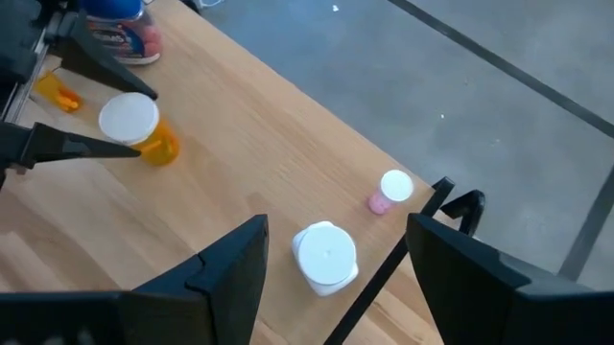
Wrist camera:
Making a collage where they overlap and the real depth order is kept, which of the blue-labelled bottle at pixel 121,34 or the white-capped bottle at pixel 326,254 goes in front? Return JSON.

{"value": "the white-capped bottle"}

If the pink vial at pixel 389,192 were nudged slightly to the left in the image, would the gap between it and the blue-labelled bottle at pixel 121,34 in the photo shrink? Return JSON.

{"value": "yes"}

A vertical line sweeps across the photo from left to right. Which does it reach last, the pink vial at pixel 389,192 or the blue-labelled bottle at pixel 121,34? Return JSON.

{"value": "the pink vial"}

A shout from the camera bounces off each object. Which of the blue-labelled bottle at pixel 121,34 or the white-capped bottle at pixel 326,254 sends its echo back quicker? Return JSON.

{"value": "the white-capped bottle"}

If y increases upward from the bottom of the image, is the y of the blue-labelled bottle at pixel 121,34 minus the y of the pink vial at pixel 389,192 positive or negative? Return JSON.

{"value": "positive"}

